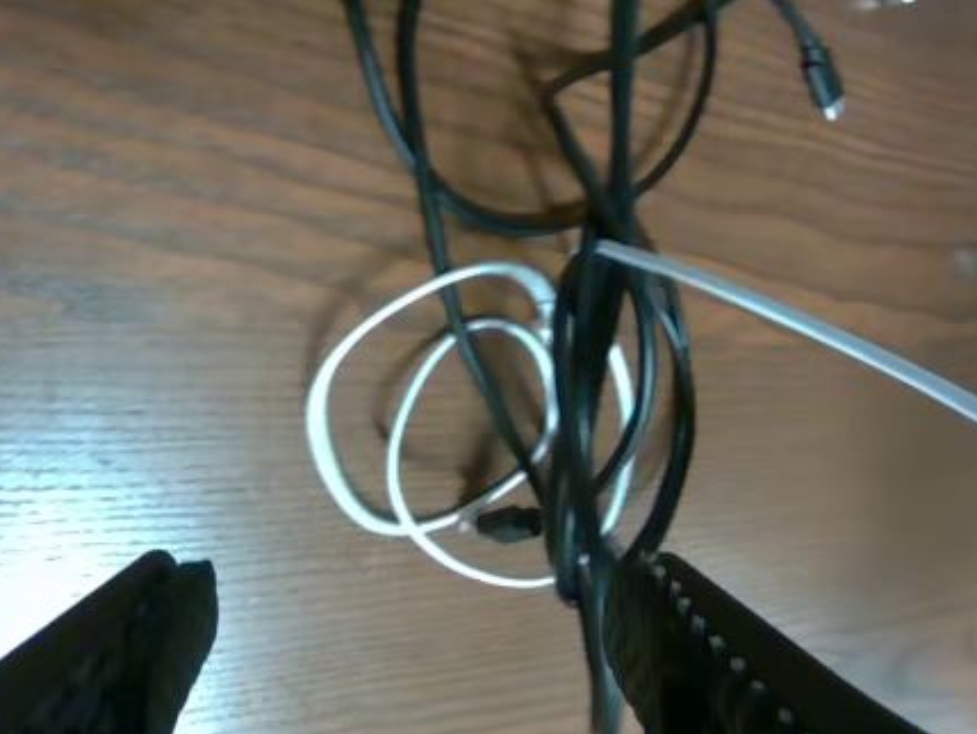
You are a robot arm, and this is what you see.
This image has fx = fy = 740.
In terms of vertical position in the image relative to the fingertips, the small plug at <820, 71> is further up.
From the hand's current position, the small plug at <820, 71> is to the right.
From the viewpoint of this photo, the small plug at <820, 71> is 28 cm away.
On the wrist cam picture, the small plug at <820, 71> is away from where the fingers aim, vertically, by 4 cm up.
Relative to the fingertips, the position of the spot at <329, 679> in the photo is lower.
